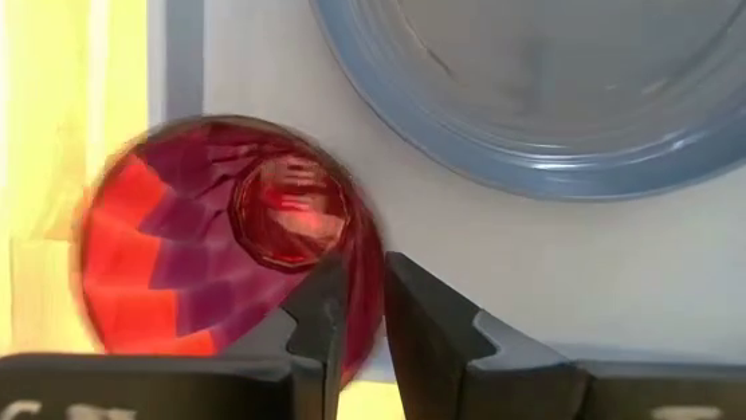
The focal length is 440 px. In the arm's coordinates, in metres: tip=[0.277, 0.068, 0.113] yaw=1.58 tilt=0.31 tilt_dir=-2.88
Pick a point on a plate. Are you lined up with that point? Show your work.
Plate: at (548, 63)
Where the gripper would land: (361, 219)
Error right in the image ≈ 0.095 m
Error up in the image ≈ 0.081 m
Image right, in the arm's axes = (cos(yaw), sin(yaw)) = (cos(1.58), sin(1.58)) = (-0.009, 1.000)
Image up, in the arm's axes = (-sin(yaw), cos(yaw)) = (-1.000, -0.009)
Move = error right × image right + error up × image up = 0.095 × (-0.009, 1.000) + 0.081 × (-1.000, -0.009) = (-0.082, 0.094) m
New position = tip + move = (0.277, 0.068) + (-0.082, 0.094) = (0.195, 0.162) m
Distance to move = √((-0.082)² + 0.094²) = 0.125 m
Lined up (within 0.02 m)? 0.125 ≥ 0.02, so no
